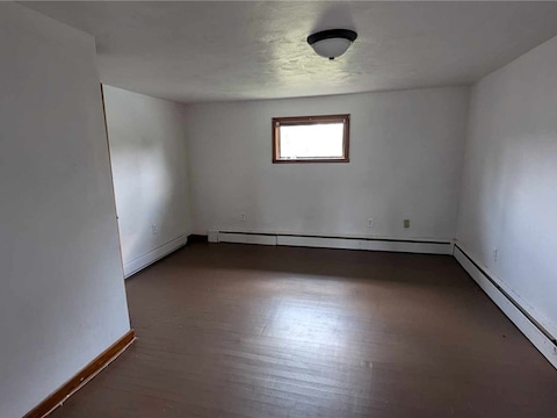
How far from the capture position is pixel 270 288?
3.34 meters

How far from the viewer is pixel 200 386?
1975 mm

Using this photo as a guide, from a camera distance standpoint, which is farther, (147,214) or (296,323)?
(147,214)

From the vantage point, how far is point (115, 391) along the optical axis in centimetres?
193

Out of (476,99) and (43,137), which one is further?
(476,99)

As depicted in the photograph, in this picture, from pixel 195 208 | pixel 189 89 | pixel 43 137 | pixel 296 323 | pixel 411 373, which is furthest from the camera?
pixel 195 208

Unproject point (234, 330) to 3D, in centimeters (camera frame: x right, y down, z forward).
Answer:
(-35, 96, 258)

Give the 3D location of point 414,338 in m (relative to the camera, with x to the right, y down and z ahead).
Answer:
(1.01, 0.96, 2.46)

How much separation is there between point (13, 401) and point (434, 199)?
440 centimetres

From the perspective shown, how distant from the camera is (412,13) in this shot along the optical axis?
5.64ft

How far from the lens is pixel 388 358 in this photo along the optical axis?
7.29ft

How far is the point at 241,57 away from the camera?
240 centimetres

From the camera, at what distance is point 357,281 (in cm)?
350

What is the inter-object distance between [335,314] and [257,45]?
218 cm

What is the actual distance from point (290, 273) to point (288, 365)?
1.62 metres

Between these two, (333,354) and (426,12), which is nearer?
(426,12)

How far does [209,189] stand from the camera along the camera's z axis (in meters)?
4.97

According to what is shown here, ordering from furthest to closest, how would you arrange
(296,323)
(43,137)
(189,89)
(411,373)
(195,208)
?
(195,208), (189,89), (296,323), (411,373), (43,137)

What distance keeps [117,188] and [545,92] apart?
3825 millimetres

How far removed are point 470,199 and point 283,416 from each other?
3.21 meters

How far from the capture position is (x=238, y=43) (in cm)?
210

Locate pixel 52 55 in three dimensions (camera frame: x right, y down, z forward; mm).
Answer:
(-1222, -831, 1721)

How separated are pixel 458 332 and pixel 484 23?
2.12m
